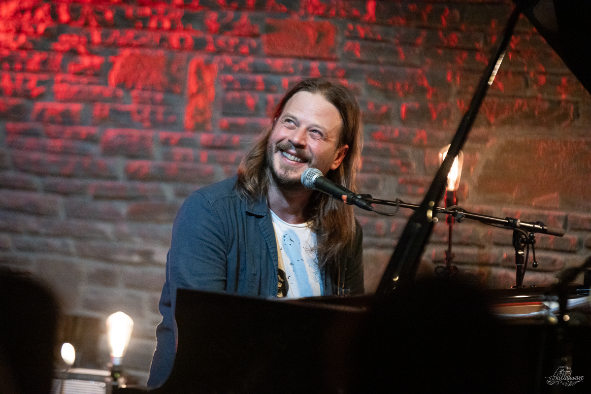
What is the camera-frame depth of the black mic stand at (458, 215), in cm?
397.8
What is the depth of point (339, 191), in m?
3.891
